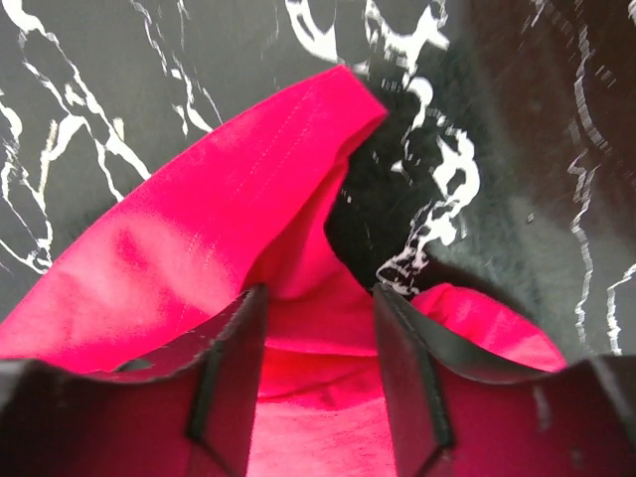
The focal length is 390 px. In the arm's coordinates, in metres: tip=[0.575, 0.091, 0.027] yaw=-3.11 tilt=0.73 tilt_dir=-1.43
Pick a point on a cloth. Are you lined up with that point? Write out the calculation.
Cloth: pixel (229, 219)
Going straight down, the gripper lands at: (318, 290)
Error right in the picture ≈ -0.032 m
Error up in the picture ≈ 0.029 m
Picture right, in the arm's axes = (cos(yaw), sin(yaw)) = (cos(-3.11), sin(-3.11)) = (-1.000, -0.032)
Picture up, in the arm's axes = (-sin(yaw), cos(yaw)) = (0.032, -1.000)
Move = error right * picture right + error up * picture up = -0.032 * (-1.000, -0.032) + 0.029 * (0.032, -1.000) = (0.033, -0.028) m
Goal = tip + move = (0.575, 0.091) + (0.033, -0.028) = (0.608, 0.063) m
Length of the move = sqrt(0.033^2 + (-0.028)^2) = 0.043 m
Lined up (within 0.02 m)? 0.043 >= 0.02, so no
